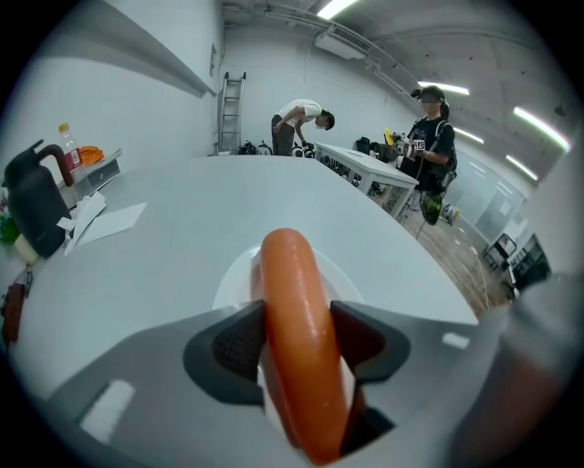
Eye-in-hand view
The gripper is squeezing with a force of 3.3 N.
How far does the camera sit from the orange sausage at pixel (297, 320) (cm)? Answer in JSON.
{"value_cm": 8.1}
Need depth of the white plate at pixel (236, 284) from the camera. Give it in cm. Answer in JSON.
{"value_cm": 10.8}
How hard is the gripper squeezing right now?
The gripper is squeezing with a force of 3.3 N.
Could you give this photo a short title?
Gripper Holding a Sausage
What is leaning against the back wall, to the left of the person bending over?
A ladder
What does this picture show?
A gripper holds an orange sausage over a plate on a white table, while two people stand near another table in the background of a bright room.
